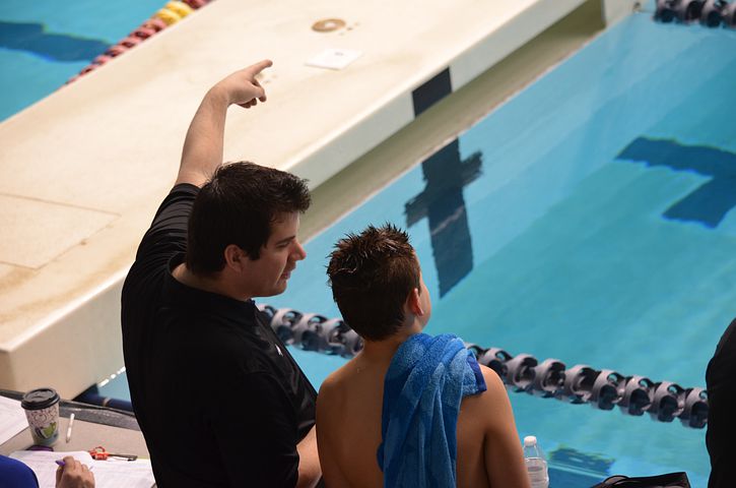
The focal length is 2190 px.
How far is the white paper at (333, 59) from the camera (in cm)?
902.3
